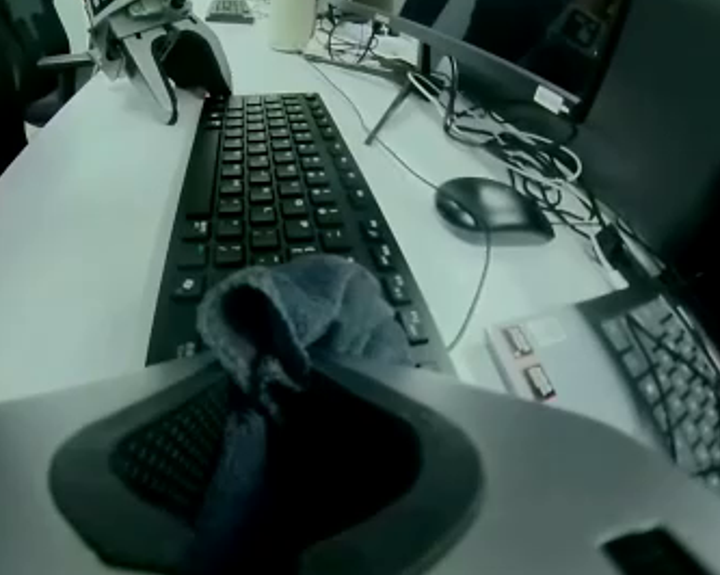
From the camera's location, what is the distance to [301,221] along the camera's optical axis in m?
0.182

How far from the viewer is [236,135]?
0.230 metres

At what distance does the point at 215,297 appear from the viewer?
9.7 centimetres

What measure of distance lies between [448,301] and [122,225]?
210 millimetres

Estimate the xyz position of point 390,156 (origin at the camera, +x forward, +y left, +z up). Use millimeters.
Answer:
(307, -34, 126)

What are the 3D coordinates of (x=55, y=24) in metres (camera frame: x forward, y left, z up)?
(0.635, 1.202, 1.004)

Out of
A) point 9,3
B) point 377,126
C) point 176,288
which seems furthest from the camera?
point 9,3

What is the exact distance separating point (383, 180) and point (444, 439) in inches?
9.50

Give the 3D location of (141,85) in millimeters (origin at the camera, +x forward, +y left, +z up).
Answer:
(217, 201, 184)

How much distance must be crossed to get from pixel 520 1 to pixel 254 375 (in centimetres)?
29.2

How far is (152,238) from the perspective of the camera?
170mm

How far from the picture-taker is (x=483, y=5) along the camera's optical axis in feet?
0.690

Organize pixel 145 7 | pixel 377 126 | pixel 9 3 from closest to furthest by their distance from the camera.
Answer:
1. pixel 145 7
2. pixel 377 126
3. pixel 9 3

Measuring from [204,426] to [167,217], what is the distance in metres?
0.152

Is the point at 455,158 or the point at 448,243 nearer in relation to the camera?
the point at 448,243

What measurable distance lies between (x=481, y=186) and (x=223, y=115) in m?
0.237

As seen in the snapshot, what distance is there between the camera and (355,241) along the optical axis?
182mm

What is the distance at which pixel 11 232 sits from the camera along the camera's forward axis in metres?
0.132

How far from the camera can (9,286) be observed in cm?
11.8

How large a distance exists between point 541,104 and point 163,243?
10.46 inches

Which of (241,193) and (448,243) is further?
(448,243)

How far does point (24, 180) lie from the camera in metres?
0.156
